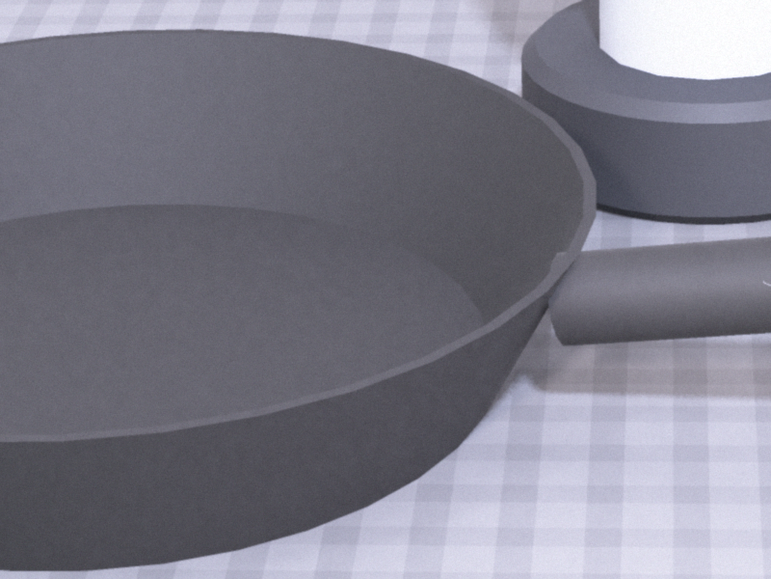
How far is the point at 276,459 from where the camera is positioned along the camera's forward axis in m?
0.63

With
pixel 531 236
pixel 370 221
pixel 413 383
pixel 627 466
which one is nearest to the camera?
pixel 413 383

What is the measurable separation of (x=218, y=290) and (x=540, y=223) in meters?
0.09

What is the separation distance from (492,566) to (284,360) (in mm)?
106

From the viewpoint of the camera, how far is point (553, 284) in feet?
2.18

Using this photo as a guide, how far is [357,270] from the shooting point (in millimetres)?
773

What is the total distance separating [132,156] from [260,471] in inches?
8.12

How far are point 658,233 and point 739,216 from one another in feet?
0.07

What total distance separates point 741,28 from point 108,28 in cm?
24.5

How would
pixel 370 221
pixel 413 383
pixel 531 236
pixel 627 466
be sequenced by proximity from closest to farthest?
pixel 413 383
pixel 627 466
pixel 531 236
pixel 370 221

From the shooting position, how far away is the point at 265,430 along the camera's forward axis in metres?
0.62

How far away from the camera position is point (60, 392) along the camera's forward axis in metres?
0.72

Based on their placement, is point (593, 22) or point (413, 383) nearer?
point (413, 383)

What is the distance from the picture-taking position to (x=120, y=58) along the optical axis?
82.1cm

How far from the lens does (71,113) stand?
0.82m

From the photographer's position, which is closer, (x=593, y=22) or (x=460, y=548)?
(x=460, y=548)

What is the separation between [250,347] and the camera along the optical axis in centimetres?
73.5

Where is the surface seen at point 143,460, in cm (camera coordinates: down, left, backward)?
(3.6, 5.0, -61.7)

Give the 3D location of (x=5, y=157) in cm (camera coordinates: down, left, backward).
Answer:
(-3.6, 10.4, -81.4)

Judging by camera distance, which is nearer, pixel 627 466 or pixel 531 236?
pixel 627 466

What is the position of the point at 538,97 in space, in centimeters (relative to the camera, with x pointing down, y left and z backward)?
(-5.2, -4.2, -81.5)

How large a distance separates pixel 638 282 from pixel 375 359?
8.5 centimetres

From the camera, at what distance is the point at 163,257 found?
78.6 cm
